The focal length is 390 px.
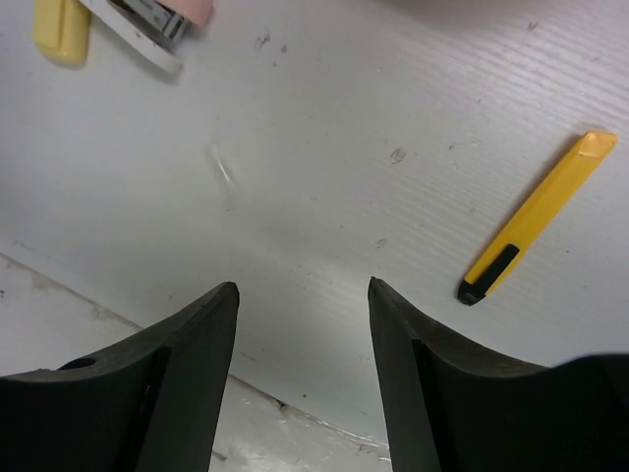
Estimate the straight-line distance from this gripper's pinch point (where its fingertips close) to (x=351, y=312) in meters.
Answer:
0.076

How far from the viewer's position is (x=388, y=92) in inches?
7.54

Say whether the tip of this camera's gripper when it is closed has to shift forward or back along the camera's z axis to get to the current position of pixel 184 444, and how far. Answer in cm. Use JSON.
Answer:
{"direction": "back", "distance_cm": 6.0}

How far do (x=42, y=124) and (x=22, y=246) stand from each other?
0.077m

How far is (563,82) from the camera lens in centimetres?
18.0

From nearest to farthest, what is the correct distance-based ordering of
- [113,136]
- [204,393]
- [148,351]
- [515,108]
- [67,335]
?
[148,351], [204,393], [515,108], [113,136], [67,335]

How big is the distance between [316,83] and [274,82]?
22mm

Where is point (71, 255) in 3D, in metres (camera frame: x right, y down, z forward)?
(-0.150, 0.010, 0.235)

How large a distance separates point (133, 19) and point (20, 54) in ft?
0.276

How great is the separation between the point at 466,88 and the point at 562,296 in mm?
117

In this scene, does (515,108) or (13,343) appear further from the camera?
(13,343)

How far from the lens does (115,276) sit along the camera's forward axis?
234mm

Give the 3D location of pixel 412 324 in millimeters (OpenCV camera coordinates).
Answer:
(24, 21, 96)

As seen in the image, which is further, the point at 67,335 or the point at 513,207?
the point at 67,335

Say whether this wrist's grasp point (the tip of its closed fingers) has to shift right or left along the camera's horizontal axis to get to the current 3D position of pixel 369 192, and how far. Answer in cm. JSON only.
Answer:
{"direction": "right", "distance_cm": 3.3}

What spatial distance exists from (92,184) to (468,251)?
21.4 cm

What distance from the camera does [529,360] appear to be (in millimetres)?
210

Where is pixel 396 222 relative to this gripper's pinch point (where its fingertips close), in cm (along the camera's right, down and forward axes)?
(4.7, -2.8, 5.5)

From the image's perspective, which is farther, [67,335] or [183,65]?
[67,335]

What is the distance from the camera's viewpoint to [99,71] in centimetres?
20.9

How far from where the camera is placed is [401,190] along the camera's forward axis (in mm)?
201

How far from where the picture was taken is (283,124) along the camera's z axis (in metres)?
0.202

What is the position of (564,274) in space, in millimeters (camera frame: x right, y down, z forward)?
(128, 18, 198)

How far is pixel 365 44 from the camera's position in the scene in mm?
188

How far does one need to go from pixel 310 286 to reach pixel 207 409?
11.5cm

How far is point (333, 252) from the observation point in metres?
0.212

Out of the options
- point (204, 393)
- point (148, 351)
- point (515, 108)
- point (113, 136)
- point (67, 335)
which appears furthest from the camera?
point (67, 335)
